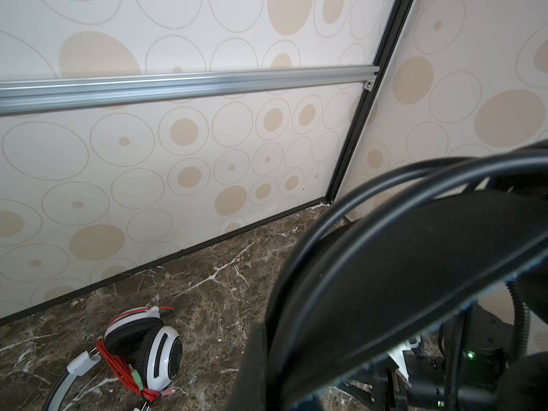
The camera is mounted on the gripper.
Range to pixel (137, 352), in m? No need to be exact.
0.08 m

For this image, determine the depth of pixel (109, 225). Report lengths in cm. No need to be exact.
52 cm

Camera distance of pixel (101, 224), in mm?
506 mm

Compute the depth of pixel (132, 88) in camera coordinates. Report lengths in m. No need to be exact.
0.36 m

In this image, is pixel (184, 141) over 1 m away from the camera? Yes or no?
no

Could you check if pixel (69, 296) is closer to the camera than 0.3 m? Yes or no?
no

